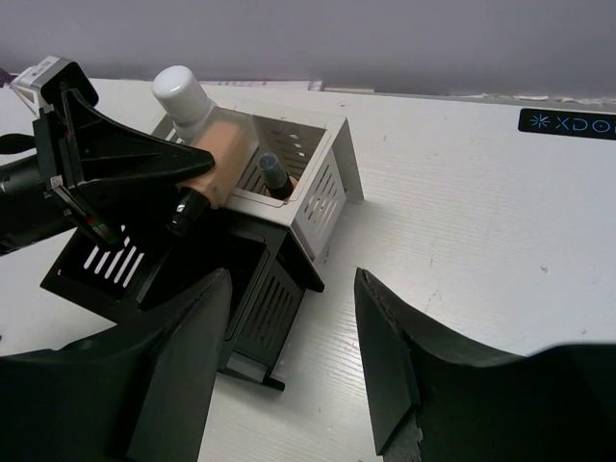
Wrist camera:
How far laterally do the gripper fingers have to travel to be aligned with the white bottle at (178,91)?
95 millimetres left.
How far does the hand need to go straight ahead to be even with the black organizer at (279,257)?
88 millimetres.
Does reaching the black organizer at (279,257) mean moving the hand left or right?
Left.
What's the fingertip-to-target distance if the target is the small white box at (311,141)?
209 millimetres.
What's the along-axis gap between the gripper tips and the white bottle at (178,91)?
188 millimetres.
